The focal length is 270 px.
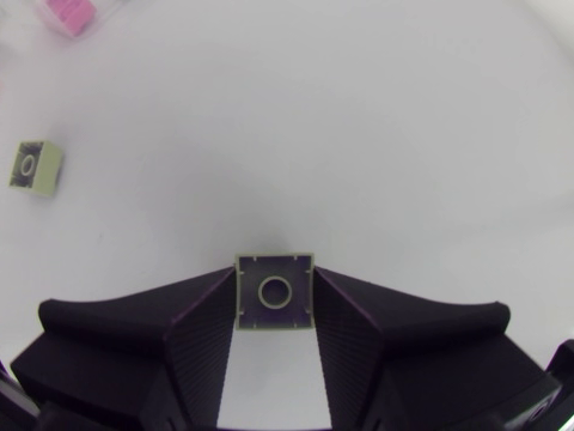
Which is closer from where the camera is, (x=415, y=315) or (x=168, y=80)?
(x=415, y=315)

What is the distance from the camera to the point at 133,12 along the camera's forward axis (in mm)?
152

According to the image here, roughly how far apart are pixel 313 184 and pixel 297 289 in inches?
2.17

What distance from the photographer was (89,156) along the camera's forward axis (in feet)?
0.43

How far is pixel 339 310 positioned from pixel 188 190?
0.316ft

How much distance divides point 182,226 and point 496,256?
0.19 m

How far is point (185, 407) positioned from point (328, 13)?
0.23 metres

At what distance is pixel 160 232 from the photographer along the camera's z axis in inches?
5.05

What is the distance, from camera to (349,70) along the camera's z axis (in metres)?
0.15

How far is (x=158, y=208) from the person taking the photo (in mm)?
130

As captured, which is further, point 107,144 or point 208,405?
point 107,144

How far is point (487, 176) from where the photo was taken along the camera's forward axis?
149 mm

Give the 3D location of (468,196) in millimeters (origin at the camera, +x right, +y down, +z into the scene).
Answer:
(115, -10, 145)

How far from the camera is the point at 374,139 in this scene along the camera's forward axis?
0.14 meters

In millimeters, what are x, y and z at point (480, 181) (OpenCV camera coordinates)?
(129, -21, 148)

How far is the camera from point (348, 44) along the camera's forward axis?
6.17 inches

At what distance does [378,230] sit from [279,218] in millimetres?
52

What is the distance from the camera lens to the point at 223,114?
141mm

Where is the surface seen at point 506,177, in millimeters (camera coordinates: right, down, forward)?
(162, -25, 151)

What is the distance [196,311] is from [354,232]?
0.310 feet

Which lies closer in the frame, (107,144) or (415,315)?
(415,315)
